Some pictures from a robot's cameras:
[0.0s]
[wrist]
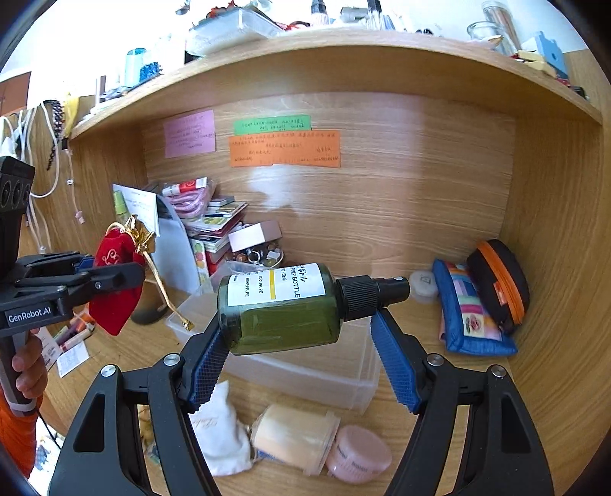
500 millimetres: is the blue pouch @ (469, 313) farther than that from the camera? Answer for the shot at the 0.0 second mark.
no
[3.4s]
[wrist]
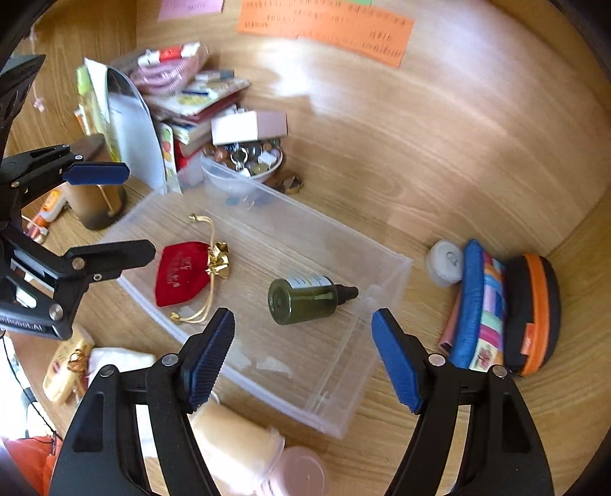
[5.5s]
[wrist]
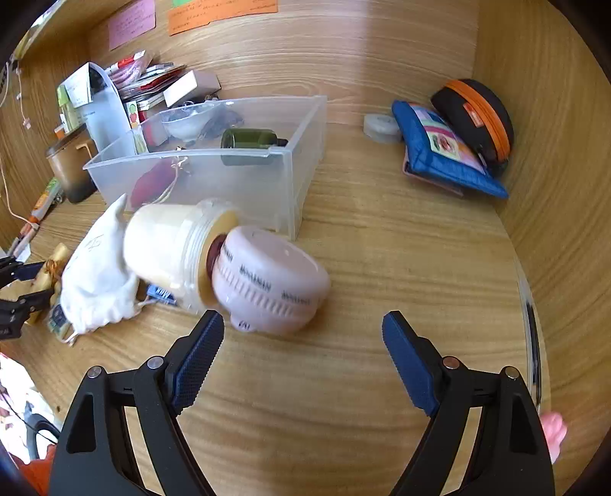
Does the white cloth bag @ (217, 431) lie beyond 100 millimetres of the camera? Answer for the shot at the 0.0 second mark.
yes
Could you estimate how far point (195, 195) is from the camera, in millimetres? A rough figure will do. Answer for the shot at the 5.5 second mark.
180
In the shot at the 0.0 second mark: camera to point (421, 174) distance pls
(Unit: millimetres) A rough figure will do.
336
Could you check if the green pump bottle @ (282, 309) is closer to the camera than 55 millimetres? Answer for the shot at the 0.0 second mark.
no
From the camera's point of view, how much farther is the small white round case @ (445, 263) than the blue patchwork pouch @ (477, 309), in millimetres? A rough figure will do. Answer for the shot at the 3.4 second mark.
74
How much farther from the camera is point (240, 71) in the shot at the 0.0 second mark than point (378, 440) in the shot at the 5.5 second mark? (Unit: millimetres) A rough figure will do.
87
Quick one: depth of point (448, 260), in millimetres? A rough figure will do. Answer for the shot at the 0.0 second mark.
386
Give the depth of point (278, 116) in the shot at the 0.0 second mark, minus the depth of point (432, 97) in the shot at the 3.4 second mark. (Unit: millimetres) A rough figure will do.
170
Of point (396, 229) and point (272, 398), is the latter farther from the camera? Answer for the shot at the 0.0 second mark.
no
